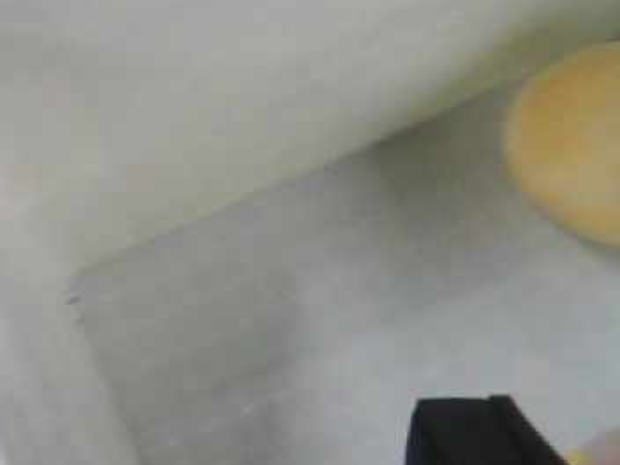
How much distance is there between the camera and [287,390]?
0.37 meters

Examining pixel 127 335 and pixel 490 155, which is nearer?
pixel 127 335

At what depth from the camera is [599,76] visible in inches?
14.80

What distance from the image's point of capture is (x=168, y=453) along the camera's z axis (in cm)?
35.7

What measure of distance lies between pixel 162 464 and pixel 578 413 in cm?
17.4

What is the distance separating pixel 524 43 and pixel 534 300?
110mm

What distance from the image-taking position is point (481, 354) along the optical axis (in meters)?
0.39

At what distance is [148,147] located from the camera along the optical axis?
1.012 ft

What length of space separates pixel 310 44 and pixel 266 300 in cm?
12.7

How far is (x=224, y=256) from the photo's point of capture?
390mm

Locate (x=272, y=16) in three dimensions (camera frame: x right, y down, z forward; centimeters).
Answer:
(-1.2, -6.7, 27.3)

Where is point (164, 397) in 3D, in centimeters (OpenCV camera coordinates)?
(-6.2, 7.0, 36.5)

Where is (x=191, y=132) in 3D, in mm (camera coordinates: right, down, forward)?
(-44, -37, 319)

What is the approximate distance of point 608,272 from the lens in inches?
15.81

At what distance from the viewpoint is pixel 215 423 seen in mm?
362

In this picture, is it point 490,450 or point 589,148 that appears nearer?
point 490,450

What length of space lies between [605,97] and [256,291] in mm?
161

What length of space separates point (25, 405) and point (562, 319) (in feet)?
0.86

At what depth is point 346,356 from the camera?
381mm

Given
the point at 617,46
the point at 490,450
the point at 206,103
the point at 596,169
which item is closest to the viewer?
the point at 490,450

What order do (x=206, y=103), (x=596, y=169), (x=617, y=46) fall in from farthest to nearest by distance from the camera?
(x=617, y=46) → (x=596, y=169) → (x=206, y=103)

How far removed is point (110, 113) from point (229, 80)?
0.147 ft
